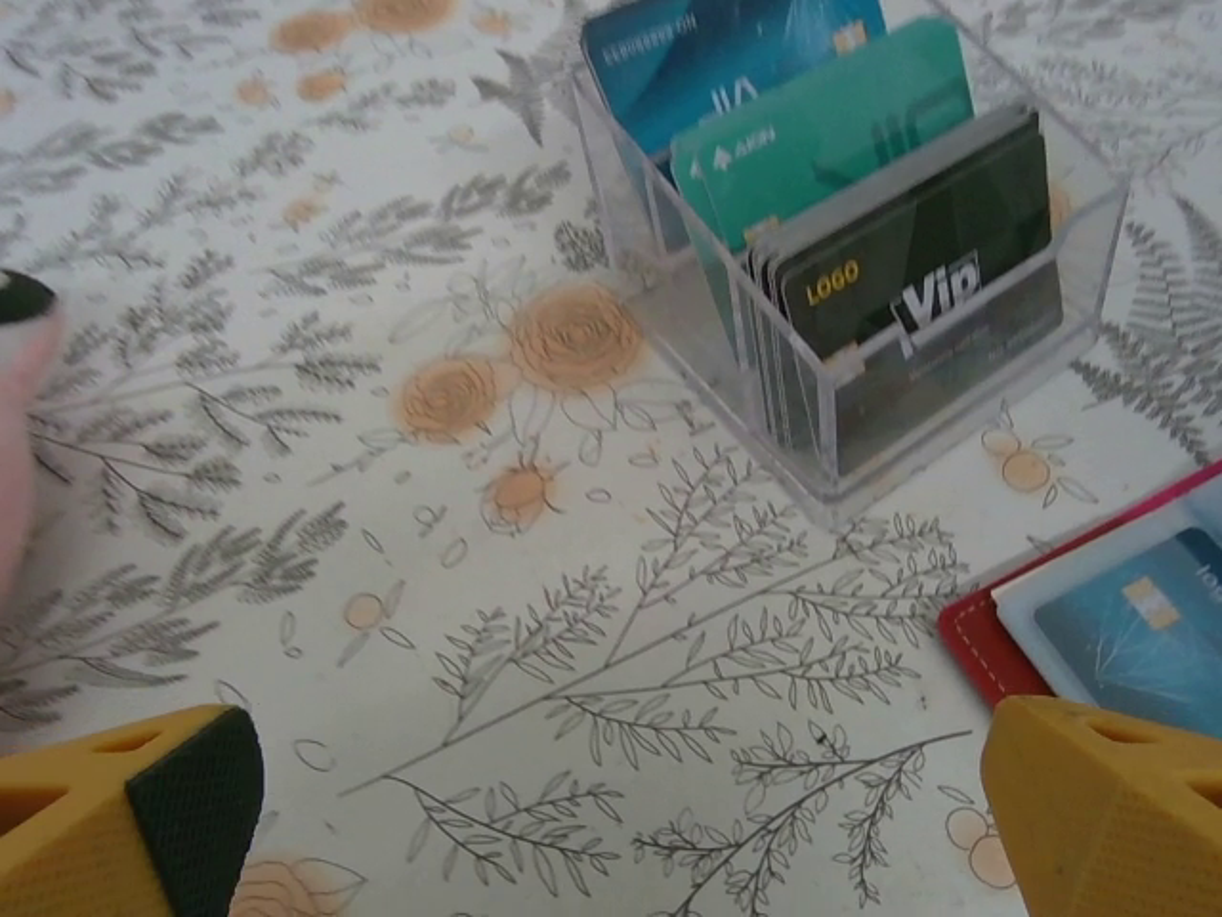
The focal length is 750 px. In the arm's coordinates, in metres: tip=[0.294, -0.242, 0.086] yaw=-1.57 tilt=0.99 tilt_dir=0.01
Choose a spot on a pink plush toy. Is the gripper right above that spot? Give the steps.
Pink plush toy: pixel (31, 316)
Where the gripper would land: (628, 813)
Error right in the image: about -0.146 m
Error up in the image: about 0.111 m
Image right, in the arm's axes = (cos(yaw), sin(yaw)) = (cos(-1.57), sin(-1.57)) = (0.001, -1.000)
Image up, in the arm's axes = (-sin(yaw), cos(yaw)) = (1.000, 0.001)
Move = error right * image right + error up * image up = -0.146 * (0.001, -1.000) + 0.111 * (1.000, 0.001) = (0.111, 0.146) m
New position = tip + move = (0.294, -0.242) + (0.111, 0.146) = (0.405, -0.096) m
Length of the move = sqrt(0.111^2 + 0.146^2) = 0.183 m
Lined up (within 0.02 m)? 0.183 >= 0.02, so no
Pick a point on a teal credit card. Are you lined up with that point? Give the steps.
Teal credit card: pixel (791, 148)
Where the gripper would land: (628, 813)
Error right in the image: about 0.045 m
Error up in the image: about 0.141 m
Image right, in the arm's axes = (cos(yaw), sin(yaw)) = (cos(-1.57), sin(-1.57)) = (0.001, -1.000)
Image up, in the arm's axes = (-sin(yaw), cos(yaw)) = (1.000, 0.001)
Move = error right * image right + error up * image up = 0.045 * (0.001, -1.000) + 0.141 * (1.000, 0.001) = (0.141, -0.045) m
New position = tip + move = (0.294, -0.242) + (0.141, -0.045) = (0.435, -0.287) m
Length of the move = sqrt(0.141^2 + (-0.045)^2) = 0.148 m
Lined up (within 0.02 m)? 0.148 >= 0.02, so no
